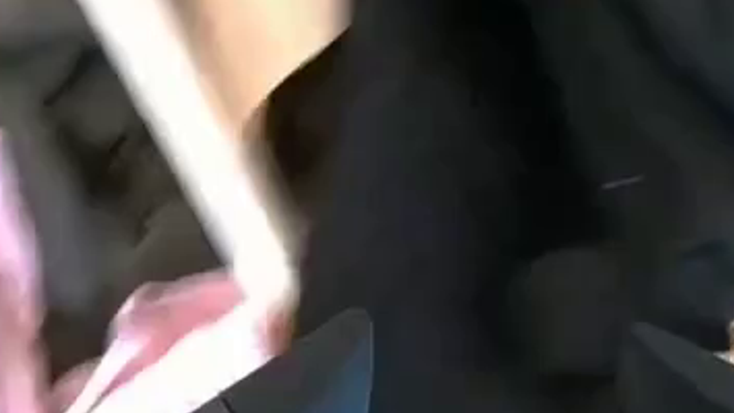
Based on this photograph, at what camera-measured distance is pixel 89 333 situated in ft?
1.057

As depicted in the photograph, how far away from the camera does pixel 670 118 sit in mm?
186

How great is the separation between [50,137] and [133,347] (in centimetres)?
10.2

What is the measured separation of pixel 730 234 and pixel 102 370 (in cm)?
27.1

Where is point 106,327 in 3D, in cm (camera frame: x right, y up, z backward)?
(-12.0, -5.7, -32.2)

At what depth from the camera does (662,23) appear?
180 millimetres

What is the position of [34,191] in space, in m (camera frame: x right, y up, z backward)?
(-0.145, 0.006, -0.310)

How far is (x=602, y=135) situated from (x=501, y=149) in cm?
3.3

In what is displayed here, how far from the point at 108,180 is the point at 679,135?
10.26 inches

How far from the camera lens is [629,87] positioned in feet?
0.616

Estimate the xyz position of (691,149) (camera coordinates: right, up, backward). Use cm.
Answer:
(9.3, 1.6, -18.5)

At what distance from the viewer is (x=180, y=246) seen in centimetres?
33.5

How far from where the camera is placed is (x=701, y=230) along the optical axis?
180 millimetres

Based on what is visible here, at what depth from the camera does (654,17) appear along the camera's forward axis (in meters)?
0.180

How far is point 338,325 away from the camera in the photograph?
0.099 m

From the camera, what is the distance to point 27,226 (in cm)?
30.9

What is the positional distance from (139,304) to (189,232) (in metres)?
0.041
